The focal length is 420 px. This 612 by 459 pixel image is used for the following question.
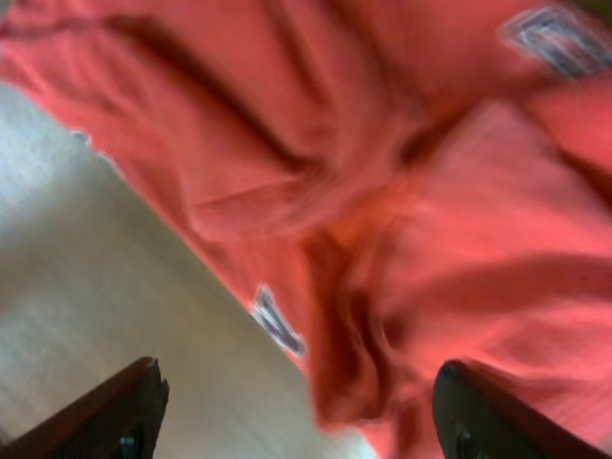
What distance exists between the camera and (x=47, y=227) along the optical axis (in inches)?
11.37

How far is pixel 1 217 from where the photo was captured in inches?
11.73

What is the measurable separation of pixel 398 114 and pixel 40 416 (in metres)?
0.36

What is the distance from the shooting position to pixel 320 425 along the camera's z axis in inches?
7.56

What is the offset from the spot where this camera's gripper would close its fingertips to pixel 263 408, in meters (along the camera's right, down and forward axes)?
(-0.027, 0.085, 0.180)

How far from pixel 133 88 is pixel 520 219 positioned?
195 mm

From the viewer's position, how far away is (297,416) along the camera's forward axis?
270 millimetres

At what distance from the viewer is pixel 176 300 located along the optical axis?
274mm

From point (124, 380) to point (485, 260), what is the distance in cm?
15.6

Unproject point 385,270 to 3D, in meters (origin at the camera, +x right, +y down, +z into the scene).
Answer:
(0.039, 0.020, 0.203)

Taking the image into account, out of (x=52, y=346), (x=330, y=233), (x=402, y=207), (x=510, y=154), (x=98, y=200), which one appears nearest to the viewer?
(x=510, y=154)

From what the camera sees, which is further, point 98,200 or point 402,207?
point 98,200

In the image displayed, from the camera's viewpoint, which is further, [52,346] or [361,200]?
[52,346]

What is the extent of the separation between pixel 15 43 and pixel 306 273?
203 mm

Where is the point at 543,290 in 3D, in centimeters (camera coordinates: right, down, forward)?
(9.7, 2.5, 16.9)

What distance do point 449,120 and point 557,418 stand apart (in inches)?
6.80

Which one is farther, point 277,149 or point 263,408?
point 263,408

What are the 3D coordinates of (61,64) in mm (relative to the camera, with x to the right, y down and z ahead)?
(-131, -89, 218)

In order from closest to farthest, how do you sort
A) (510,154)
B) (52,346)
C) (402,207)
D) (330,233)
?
1. (510,154)
2. (402,207)
3. (330,233)
4. (52,346)

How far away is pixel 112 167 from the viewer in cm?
26.3

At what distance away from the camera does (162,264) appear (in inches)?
10.65

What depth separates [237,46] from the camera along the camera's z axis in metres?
0.19

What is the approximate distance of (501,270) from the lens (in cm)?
18.0

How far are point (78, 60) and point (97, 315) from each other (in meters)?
0.17

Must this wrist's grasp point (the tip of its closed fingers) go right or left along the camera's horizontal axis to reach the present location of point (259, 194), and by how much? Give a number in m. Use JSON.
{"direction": "left", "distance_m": 0.022}

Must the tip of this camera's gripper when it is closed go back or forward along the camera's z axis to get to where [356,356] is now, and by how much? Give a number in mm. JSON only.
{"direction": "forward", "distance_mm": 108}

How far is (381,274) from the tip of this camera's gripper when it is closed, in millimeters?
117
